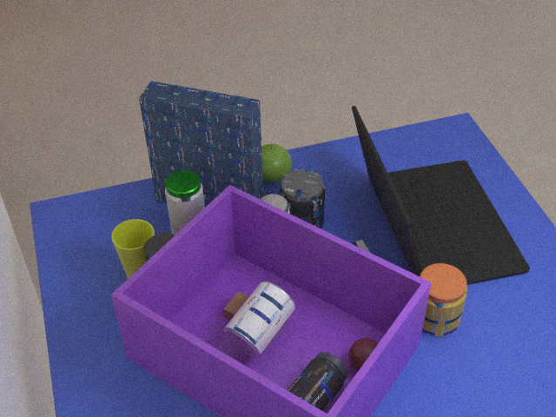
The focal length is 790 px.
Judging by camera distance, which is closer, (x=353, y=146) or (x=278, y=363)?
(x=278, y=363)

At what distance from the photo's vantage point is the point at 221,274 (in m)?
1.471

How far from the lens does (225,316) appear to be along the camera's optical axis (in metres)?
1.397

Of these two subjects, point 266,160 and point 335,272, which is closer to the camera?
point 335,272

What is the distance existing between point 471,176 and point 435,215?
0.144 m

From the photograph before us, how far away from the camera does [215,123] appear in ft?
4.648

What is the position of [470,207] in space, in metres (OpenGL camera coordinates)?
(0.389, 0.003, -1.575)

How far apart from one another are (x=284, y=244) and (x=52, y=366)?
44.1 cm

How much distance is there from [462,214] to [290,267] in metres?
0.385

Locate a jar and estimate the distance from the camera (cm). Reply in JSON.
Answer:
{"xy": [444, 299], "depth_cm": 129.3}

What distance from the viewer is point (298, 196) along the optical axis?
1.458 metres

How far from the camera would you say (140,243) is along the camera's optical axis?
1464 millimetres

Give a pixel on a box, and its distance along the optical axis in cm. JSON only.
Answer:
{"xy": [202, 138], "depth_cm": 145.1}

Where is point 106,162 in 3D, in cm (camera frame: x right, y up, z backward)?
(-61.0, 16.5, -283.5)

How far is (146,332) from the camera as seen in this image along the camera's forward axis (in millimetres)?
1235

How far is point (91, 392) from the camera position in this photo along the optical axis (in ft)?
4.270

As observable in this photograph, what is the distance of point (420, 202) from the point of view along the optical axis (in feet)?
5.203

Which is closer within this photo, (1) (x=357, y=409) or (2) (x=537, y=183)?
(1) (x=357, y=409)

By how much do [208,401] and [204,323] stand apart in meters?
0.171

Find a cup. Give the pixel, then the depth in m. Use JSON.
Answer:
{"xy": [132, 239], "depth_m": 1.455}
